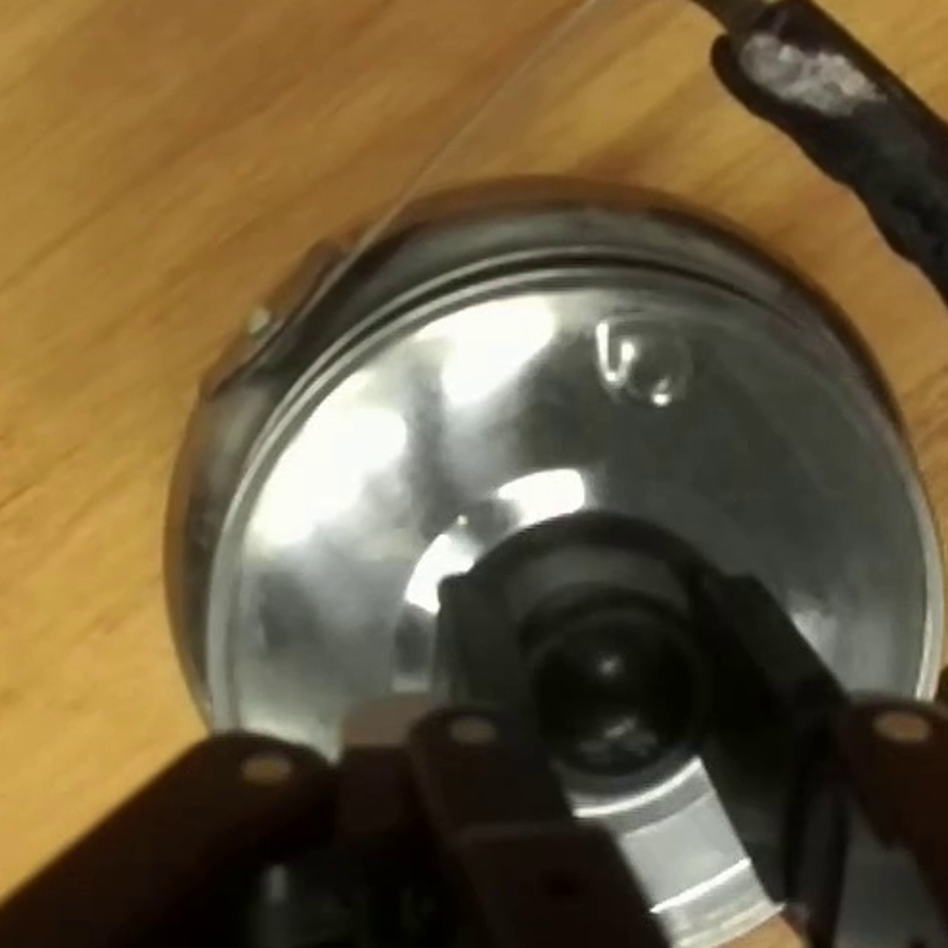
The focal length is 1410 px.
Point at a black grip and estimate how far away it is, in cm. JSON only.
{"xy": [812, 85], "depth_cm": 18.2}
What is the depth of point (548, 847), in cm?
10.2
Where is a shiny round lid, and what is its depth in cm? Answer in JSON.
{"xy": [541, 395], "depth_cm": 17.3}
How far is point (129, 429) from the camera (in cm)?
25.5
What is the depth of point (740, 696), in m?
0.16
